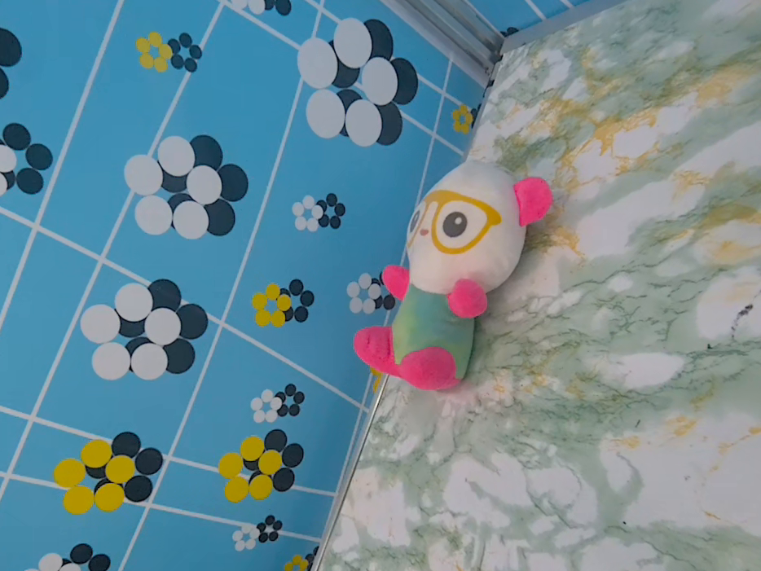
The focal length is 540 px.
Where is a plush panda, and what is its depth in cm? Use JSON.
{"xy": [475, 215], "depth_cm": 44.1}
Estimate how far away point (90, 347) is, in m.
0.525
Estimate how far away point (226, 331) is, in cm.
58.3
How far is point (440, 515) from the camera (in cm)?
46.3
